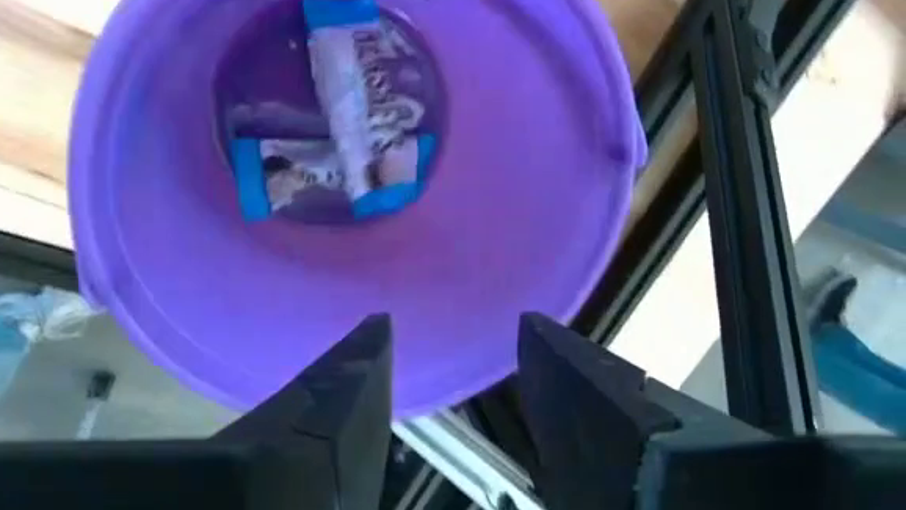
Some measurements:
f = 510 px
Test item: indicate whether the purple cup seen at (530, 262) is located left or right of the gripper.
Right, no doubt.
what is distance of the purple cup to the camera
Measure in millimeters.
The camera is 181 mm from the purple cup.
